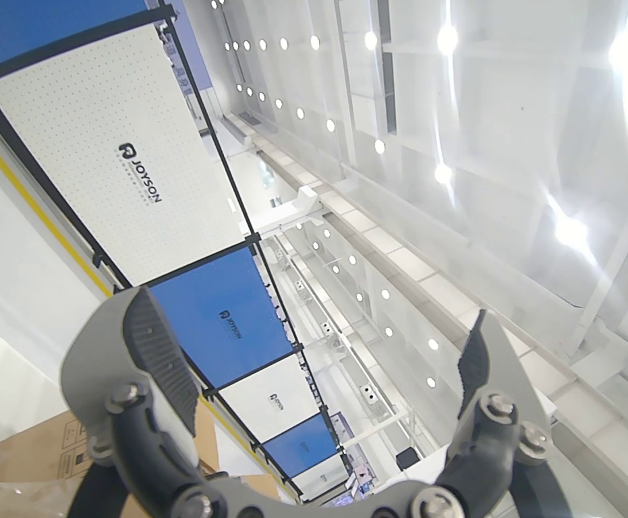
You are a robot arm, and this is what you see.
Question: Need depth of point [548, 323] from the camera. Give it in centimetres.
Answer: 492 centimetres

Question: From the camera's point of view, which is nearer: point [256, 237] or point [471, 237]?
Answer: point [256, 237]

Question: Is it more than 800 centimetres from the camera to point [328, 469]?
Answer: nope

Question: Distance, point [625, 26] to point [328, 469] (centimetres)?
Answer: 685 centimetres

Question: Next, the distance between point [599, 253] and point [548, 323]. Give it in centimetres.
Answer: 138 centimetres

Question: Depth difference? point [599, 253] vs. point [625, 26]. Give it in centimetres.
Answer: 110 centimetres

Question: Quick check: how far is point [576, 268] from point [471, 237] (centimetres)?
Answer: 168 centimetres

